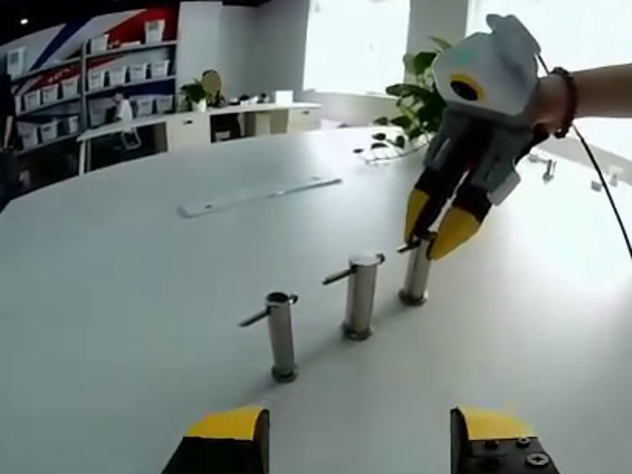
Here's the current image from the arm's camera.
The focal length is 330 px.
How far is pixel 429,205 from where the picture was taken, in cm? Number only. 26
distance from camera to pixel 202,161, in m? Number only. 0.78
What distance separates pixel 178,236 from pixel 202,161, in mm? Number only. 439
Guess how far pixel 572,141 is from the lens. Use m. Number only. 1.70
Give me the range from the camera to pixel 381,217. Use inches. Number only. 18
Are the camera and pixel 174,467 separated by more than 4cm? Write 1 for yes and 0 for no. 1
